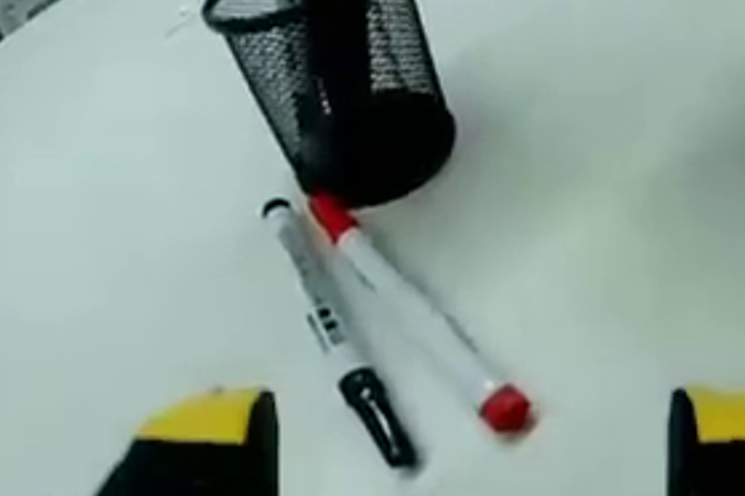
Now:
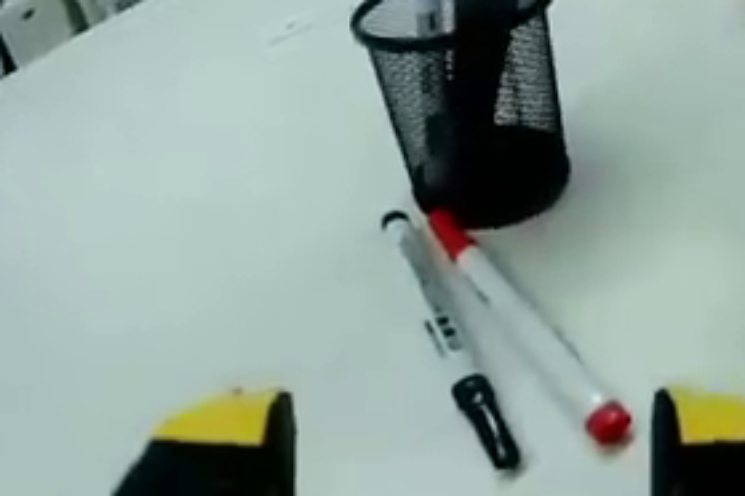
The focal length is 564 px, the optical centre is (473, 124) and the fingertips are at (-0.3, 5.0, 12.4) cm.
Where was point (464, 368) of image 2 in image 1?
[350, 362]
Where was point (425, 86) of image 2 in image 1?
[292, 63]
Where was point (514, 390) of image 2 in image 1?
[404, 381]
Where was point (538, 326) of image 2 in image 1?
[425, 309]
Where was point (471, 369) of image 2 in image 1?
[357, 362]
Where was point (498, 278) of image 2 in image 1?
[379, 261]
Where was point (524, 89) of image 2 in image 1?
[398, 54]
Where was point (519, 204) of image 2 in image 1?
[404, 175]
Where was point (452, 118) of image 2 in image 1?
[319, 93]
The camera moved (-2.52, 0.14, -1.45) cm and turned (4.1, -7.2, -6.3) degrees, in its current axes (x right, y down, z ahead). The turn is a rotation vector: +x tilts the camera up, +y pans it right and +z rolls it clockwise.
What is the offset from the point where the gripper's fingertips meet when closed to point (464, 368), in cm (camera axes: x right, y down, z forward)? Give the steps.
Match in image 1: (350, 362)
Lens distortion: too large to triangulate
Estimated depth ~ 18.1 cm
Right of the camera ~ -0.3 cm
Down from the camera ~ 8.4 cm
Offset = (right, down, depth) - fingertips = (-0.3, 8.4, 18.1) - (-0.3, 5.0, 12.4) = (0.0, 3.4, 5.7) cm
If I closed now, would that point be between the fingertips? no
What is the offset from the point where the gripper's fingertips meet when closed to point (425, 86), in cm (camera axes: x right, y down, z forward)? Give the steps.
Match in image 1: (292, 63)
Lens distortion: too large to triangulate
Estimated depth ~ 22.0 cm
Right of the camera = (x - centre x) * depth / focal length = (425 - 473) * 22.0 / 564 = -1.9 cm
Down from the camera = (y - centre y) * depth / focal length = (86 - 124) * 22.0 / 564 = -1.5 cm
Offset = (right, down, depth) - fingertips = (-1.9, -1.5, 22.0) - (-0.3, 5.0, 12.4) = (-1.6, -6.5, 9.6) cm
If I closed now, would that point be between the fingertips? no
